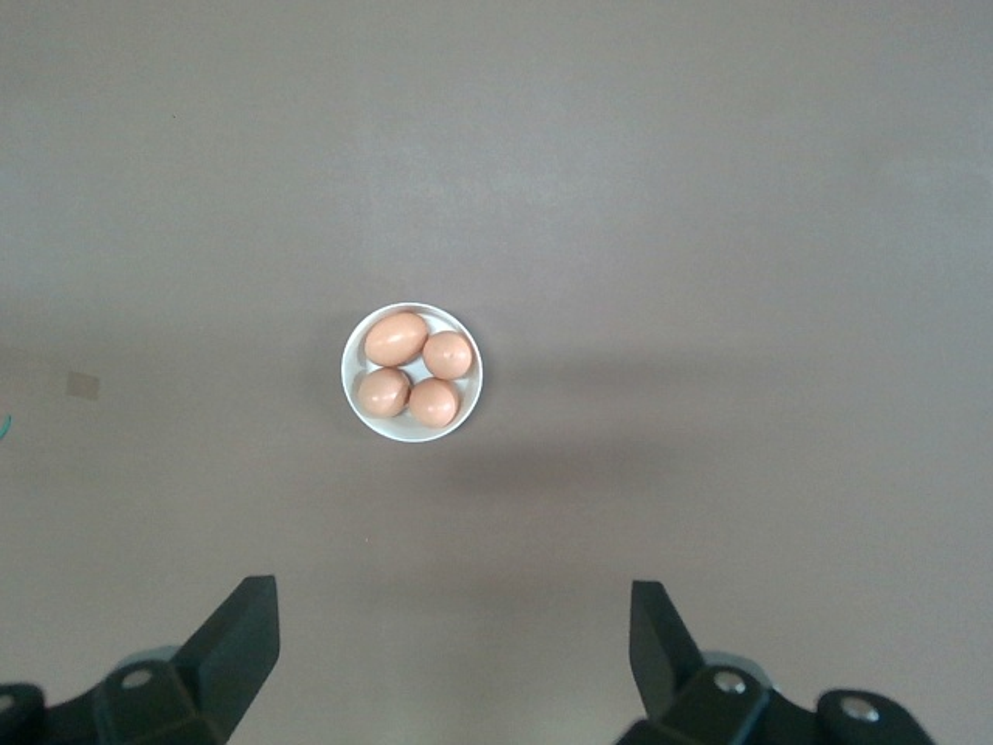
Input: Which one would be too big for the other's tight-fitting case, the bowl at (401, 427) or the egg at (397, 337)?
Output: the bowl
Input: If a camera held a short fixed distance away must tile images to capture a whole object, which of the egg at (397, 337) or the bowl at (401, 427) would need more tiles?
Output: the bowl
